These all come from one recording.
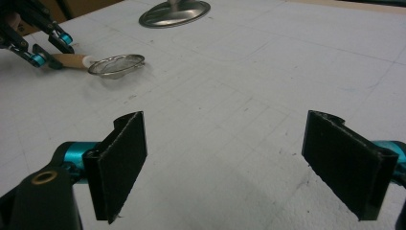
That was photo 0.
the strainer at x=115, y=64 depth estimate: 296 mm
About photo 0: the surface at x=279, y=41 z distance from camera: 275 mm
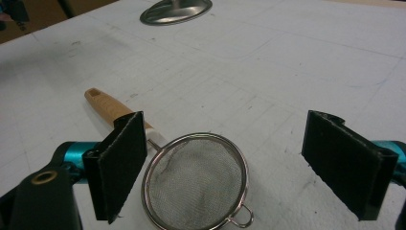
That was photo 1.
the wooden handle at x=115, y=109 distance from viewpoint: 192 mm
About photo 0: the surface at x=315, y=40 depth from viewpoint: 264 mm
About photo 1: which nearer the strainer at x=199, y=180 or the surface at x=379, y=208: The surface at x=379, y=208
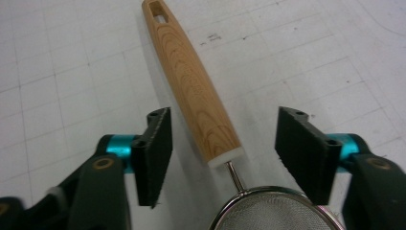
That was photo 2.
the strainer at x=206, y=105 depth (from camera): 110 mm
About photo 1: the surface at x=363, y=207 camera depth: 68 mm
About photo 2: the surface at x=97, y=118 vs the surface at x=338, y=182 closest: The surface at x=338, y=182
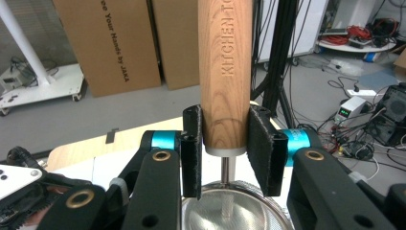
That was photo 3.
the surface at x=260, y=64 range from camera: 2203 mm
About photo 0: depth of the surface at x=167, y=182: 149 mm
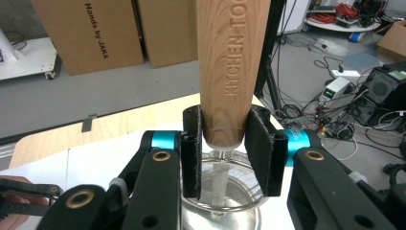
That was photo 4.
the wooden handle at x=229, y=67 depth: 81 mm
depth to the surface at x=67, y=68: 1670 mm
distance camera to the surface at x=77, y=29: 1504 mm
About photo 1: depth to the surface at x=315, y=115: 91 mm
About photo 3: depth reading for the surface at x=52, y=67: 2272 mm
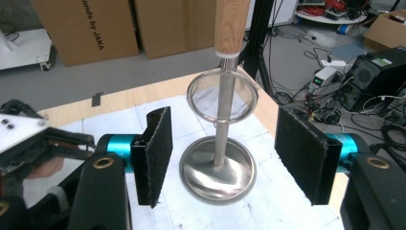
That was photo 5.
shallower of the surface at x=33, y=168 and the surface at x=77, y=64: The surface at x=33, y=168
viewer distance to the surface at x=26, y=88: 1562 mm
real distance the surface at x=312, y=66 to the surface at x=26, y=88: 2357 mm
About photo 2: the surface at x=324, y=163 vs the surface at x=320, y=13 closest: The surface at x=324, y=163
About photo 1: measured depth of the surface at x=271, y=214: 121 mm
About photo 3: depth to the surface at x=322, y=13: 2120 mm
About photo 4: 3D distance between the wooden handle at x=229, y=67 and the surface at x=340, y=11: 2809 mm
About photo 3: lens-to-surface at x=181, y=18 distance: 1583 mm
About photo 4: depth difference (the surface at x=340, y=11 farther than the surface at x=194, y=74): 432 mm
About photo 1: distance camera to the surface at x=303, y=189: 128 mm
